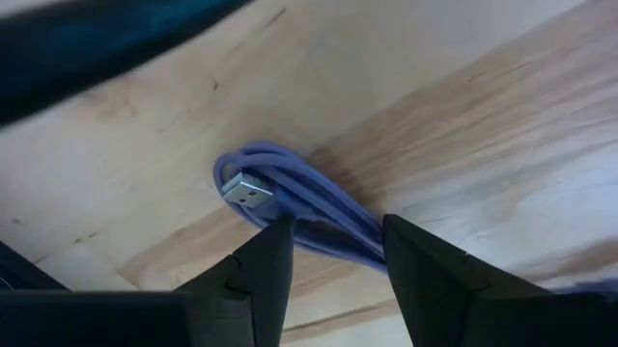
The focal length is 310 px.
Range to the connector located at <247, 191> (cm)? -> 11 centimetres.
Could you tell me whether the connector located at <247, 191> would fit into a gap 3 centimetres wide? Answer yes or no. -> Yes.
